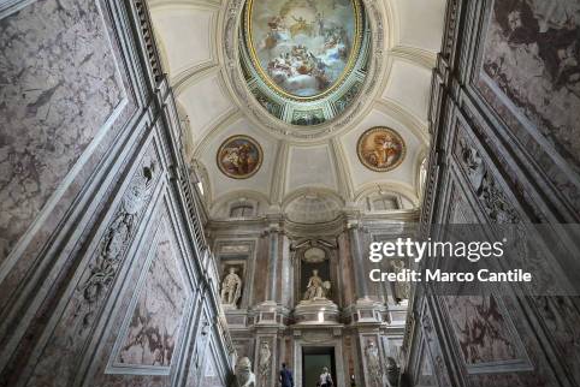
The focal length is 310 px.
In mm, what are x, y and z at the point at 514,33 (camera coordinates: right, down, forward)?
(2222, -1596, 3036)

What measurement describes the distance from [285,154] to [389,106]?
5695mm

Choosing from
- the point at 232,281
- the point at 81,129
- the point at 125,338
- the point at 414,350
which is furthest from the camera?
the point at 232,281

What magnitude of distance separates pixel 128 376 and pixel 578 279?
4976mm

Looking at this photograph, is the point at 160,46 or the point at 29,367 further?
the point at 160,46

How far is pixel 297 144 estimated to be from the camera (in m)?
16.6

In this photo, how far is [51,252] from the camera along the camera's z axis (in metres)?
3.03

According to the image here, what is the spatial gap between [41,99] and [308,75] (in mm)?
14206

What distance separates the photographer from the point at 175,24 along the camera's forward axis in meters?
11.8

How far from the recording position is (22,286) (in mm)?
2766

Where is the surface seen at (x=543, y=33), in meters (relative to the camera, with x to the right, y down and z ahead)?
(2.23, -1.42, 2.70)

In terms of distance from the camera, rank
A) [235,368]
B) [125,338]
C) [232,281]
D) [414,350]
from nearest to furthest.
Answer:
1. [125,338]
2. [414,350]
3. [235,368]
4. [232,281]

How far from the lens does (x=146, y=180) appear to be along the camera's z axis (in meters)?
4.61

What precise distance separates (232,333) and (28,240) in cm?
1067

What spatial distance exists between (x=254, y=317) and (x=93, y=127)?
1061 cm

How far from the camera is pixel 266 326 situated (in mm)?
12037

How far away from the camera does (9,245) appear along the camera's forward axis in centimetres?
266

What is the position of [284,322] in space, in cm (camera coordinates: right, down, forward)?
(-21, 507, 1267)

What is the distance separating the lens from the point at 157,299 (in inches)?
192

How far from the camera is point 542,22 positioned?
2692 mm

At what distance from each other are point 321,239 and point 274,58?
30.6 ft

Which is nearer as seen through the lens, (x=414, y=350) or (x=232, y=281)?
(x=414, y=350)

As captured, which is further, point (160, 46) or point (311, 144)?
point (311, 144)
